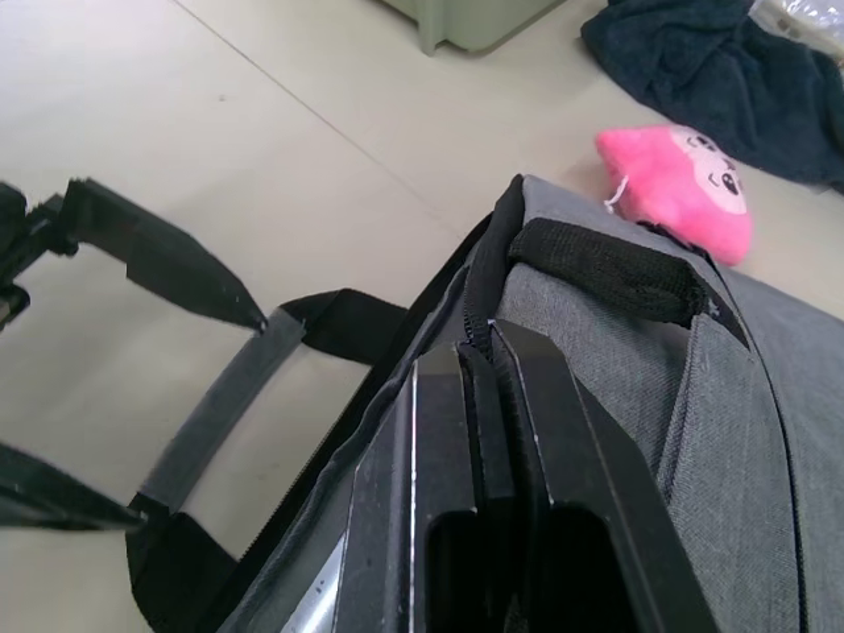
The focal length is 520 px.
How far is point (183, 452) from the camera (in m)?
0.213
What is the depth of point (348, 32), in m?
0.394
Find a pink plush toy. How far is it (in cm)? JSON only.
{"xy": [673, 193], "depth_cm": 27.9}
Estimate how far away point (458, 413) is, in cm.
6.8
